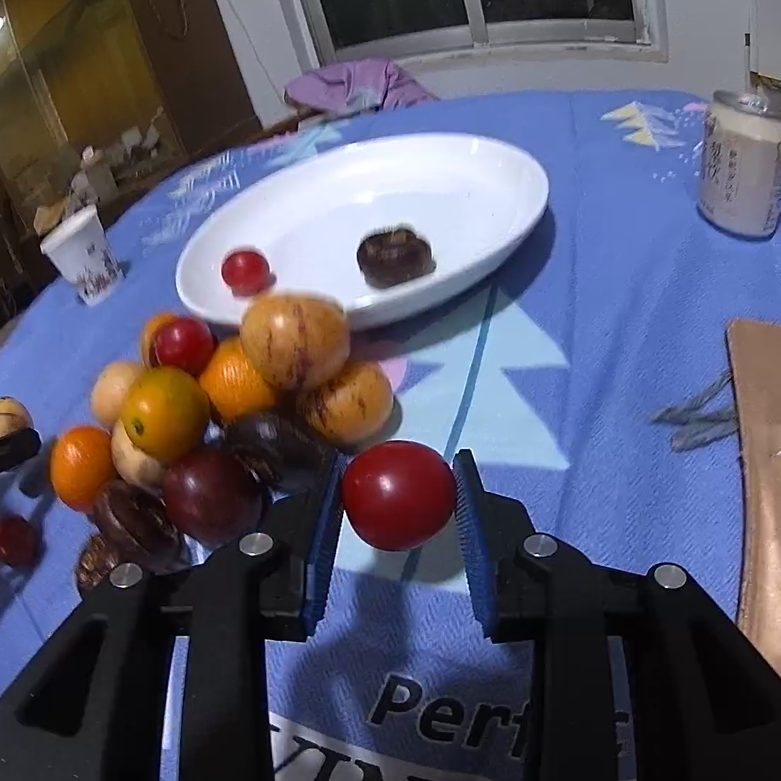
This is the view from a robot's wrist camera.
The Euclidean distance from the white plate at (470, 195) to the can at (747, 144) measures 20 cm.
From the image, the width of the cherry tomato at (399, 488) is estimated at 3 cm.
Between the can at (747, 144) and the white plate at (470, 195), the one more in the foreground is the can.
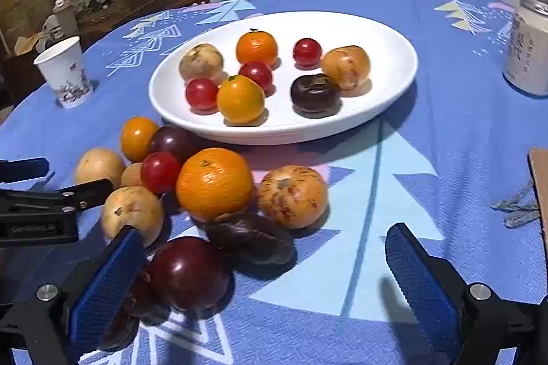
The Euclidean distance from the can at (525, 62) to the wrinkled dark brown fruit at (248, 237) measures 30 cm.
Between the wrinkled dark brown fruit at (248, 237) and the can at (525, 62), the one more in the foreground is the wrinkled dark brown fruit.
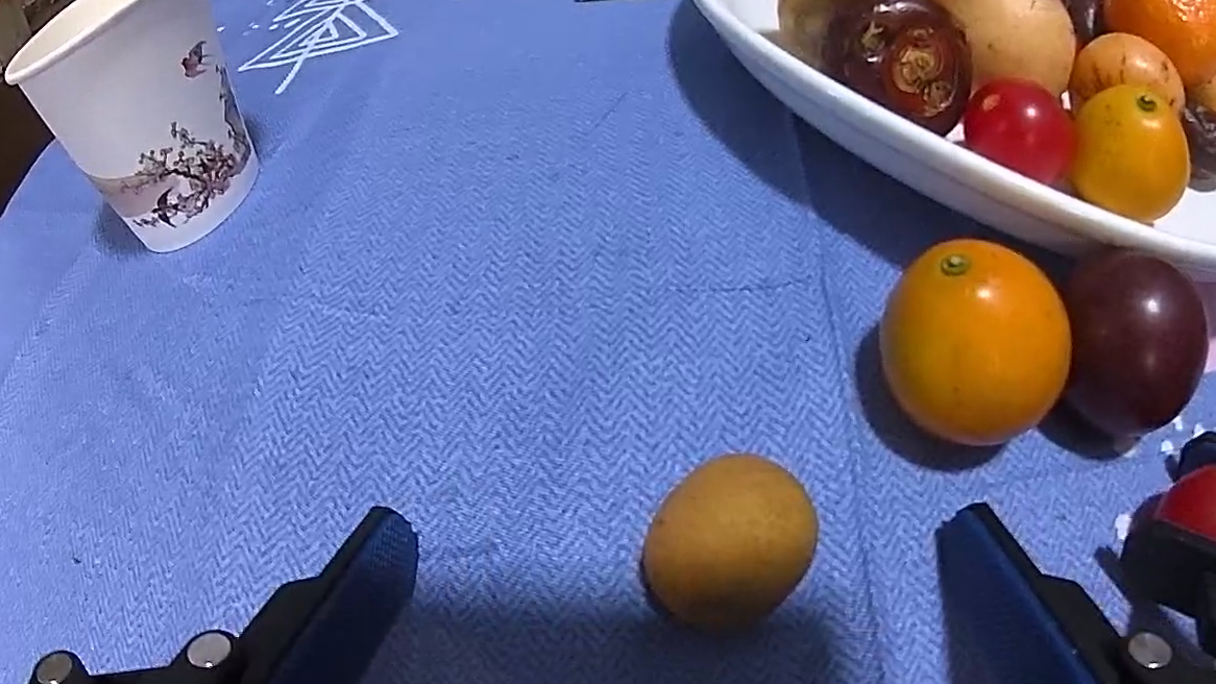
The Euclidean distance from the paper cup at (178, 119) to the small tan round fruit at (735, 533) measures 18 cm.
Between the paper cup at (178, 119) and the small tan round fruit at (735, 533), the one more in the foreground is the small tan round fruit.
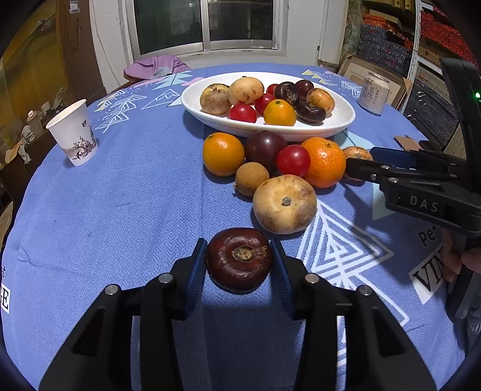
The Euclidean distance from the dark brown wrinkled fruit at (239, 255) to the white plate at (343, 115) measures 25 cm.
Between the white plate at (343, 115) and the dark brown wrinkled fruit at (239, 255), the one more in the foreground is the dark brown wrinkled fruit.
